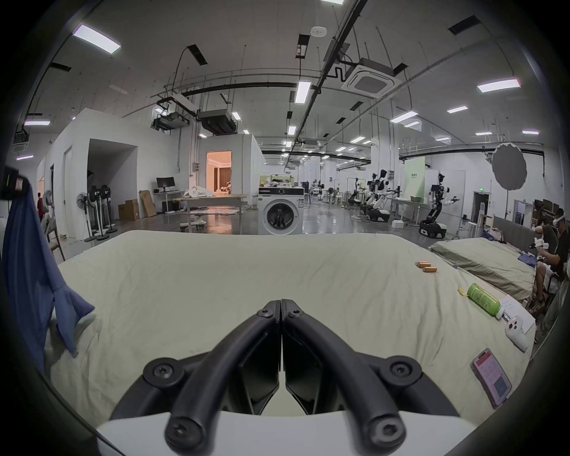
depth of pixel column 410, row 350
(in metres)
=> Maybe 0.220 metres.
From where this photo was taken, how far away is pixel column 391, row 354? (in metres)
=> Close to 0.226 metres.
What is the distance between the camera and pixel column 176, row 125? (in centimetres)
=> Its depth is about 476.1 centimetres.
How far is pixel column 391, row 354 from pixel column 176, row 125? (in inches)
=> About 295.9 inches apart.
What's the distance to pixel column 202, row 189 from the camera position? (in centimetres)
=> 210.8 centimetres, roughly.
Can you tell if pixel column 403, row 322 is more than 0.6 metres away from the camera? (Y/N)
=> N
